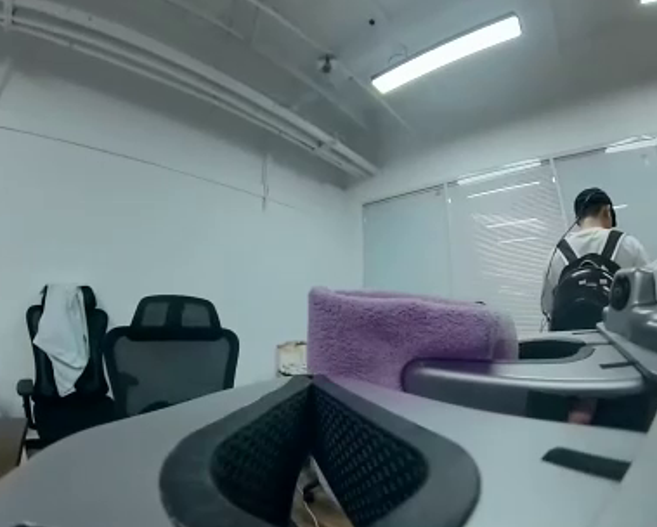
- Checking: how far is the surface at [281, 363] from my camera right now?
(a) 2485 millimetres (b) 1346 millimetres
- (a) 2485 millimetres
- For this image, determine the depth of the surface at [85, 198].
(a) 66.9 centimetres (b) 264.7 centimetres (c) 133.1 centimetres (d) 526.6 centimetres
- (c) 133.1 centimetres
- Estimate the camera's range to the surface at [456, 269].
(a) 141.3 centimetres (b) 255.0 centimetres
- (b) 255.0 centimetres
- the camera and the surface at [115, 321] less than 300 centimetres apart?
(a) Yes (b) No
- (a) Yes
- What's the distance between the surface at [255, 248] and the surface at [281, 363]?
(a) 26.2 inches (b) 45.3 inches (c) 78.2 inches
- (b) 45.3 inches
